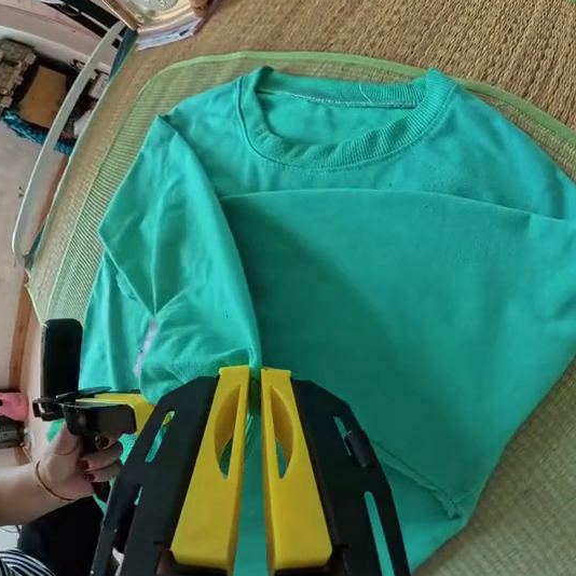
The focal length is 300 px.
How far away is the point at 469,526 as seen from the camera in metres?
0.160

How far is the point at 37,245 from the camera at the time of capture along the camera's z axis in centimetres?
81.2

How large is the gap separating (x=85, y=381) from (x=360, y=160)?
0.538 metres

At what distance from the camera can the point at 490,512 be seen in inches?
6.18

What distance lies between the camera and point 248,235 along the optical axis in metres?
0.313

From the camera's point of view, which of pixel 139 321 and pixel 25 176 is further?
pixel 25 176

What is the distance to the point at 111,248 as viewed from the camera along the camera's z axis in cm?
42.9

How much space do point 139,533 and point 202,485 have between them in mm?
20

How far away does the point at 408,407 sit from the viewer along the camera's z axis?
0.680ft

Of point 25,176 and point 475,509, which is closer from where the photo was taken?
point 475,509

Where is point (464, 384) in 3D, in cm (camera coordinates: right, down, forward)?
(12.9, 6.0, 19.2)

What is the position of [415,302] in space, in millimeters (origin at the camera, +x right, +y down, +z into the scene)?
(97, 7, 225)

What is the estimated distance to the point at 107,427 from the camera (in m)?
0.189

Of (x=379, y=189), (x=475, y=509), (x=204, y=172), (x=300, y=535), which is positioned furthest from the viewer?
(x=204, y=172)

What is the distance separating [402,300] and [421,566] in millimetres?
219

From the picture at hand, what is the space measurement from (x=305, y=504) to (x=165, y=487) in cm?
3.5

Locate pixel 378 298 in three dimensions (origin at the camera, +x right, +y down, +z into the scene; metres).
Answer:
(0.071, 0.006, 0.240)

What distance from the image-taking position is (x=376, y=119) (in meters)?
0.272

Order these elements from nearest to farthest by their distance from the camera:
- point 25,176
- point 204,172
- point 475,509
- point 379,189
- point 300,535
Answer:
point 300,535 < point 475,509 < point 379,189 < point 204,172 < point 25,176

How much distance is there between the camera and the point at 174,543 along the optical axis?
4.5 cm

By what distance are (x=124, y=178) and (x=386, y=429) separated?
53.4 centimetres

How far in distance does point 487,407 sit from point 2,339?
3.941 metres

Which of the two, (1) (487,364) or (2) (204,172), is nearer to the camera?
(1) (487,364)
